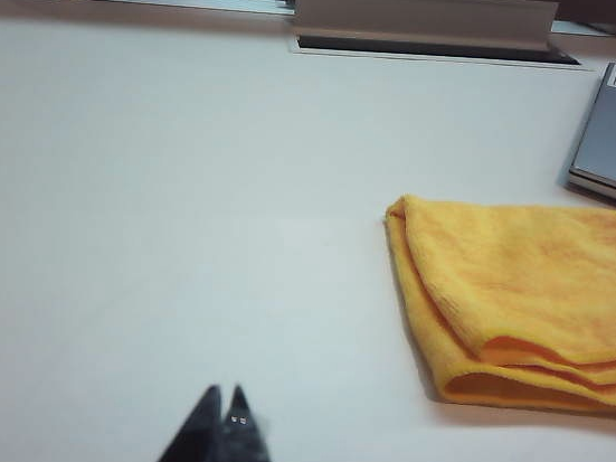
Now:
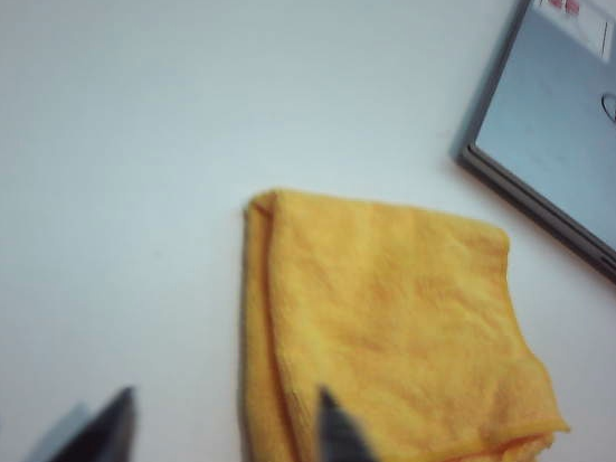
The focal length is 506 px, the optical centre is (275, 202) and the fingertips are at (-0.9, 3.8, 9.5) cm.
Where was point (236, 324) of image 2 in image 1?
[392, 282]
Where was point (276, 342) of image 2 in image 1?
[423, 277]
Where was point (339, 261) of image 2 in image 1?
[466, 235]
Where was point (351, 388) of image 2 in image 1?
[499, 314]
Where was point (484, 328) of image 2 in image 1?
out of view
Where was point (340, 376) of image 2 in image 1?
[487, 307]
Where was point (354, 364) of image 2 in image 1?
[498, 301]
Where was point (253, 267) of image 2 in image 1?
[396, 246]
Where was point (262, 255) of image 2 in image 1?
[401, 238]
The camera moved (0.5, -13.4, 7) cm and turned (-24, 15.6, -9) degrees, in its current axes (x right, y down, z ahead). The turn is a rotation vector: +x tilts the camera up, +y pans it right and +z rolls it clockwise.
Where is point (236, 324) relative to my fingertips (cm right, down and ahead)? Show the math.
Match in image 1: (392, 282)
Lens distortion: small
With the camera's turn undone = (392, 282) rotated by (24, -15.6, 9) degrees = (255, 73)
Shift in y = 73 - 324 = -251 px
Pixels from centre = 73 - 202 = -129 px
Depth = (focal length * move down - pixels from centre * move ahead) / shift = (506 * (-13.4) - (-129) * 7) / (-251) = (-6780.4 - (-903)) / (-251) = -5877.4 / (-251) = 23.4 cm
Right of the camera = (x - centre x) * depth / focal length = (236 - 275) * 23.4 / 506 = -1.8 cm
Down from the camera = (y - centre y) * depth / focal length = (324 - 202) * 23.4 / 506 = 5.6 cm
From the fingertips = (right, down, depth) - fingertips = (-1.8, 5.6, 23.4) - (-0.9, 3.8, 9.5) = (-0.9, 1.8, 13.9) cm
Between the fingers? no
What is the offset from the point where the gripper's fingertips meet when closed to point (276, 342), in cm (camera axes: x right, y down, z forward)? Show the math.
Match in image 1: (423, 277)
Lens distortion: small
With the camera's turn undone = (423, 277) rotated by (24, -15.6, 9) degrees = (285, 73)
Shift in y = 73 - 342 = -269 px
Pixels from centre = 73 - 202 = -129 px
Depth = (focal length * move down - pixels from centre * move ahead) / shift = (506 * (-13.4) - (-129) * 7) / (-269) = (-6780.4 - (-903)) / (-269) = -5877.4 / (-269) = 21.8 cm
Right of the camera = (x - centre x) * depth / focal length = (276 - 275) * 21.8 / 506 = 0.0 cm
Down from the camera = (y - centre y) * depth / focal length = (342 - 202) * 21.8 / 506 = 6.0 cm
From the fingertips = (right, down, depth) - fingertips = (0.0, 6.0, 21.8) - (-0.9, 3.8, 9.5) = (0.9, 2.2, 12.3) cm
Between the fingers? no
